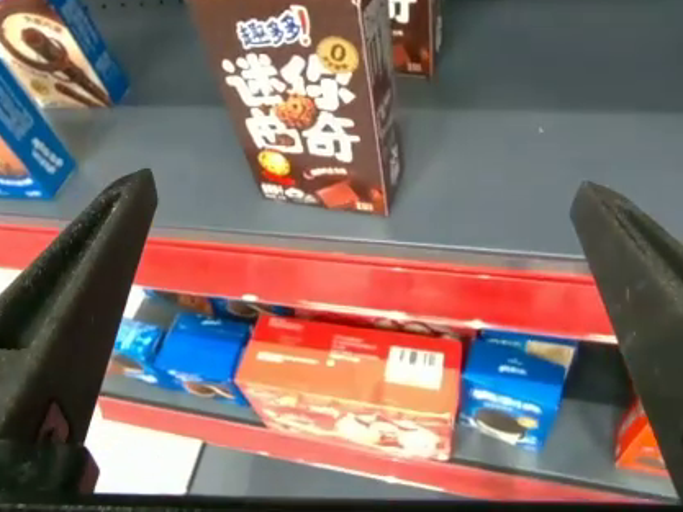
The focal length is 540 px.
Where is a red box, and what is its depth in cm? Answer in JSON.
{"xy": [351, 386], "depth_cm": 55.9}
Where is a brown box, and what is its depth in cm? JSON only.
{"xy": [285, 7], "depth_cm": 24.9}
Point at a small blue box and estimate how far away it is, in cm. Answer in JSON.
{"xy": [520, 363], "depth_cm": 56.1}
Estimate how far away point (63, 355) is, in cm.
8.2
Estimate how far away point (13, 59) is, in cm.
45.8
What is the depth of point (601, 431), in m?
0.630
